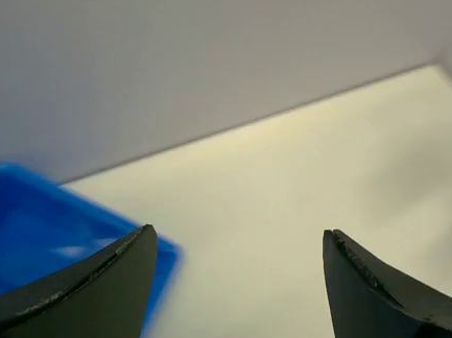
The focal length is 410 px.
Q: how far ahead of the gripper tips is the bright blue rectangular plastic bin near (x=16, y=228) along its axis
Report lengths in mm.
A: 150
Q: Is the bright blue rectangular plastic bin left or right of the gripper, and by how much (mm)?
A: 243 to the left
